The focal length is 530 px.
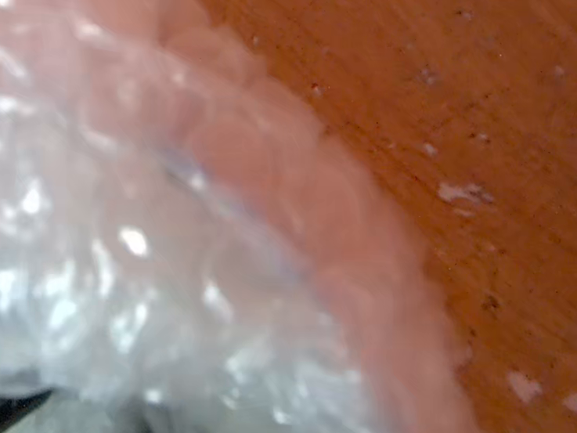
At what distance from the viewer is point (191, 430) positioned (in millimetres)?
81

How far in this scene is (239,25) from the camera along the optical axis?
0.398ft

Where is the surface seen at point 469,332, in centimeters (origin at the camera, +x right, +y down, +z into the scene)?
(3.1, 1.8, 11.5)

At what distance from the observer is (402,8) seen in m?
0.109

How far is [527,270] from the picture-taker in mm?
110

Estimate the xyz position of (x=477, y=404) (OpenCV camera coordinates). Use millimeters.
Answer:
(32, 30, 117)

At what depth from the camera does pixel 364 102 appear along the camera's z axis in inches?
4.53

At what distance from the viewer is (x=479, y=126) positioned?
10.9cm

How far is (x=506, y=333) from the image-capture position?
0.113 meters

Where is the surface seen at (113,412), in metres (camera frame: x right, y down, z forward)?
(-0.029, 0.030, 0.089)

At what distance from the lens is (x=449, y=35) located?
0.107 meters

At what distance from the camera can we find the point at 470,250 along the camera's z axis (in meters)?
0.113
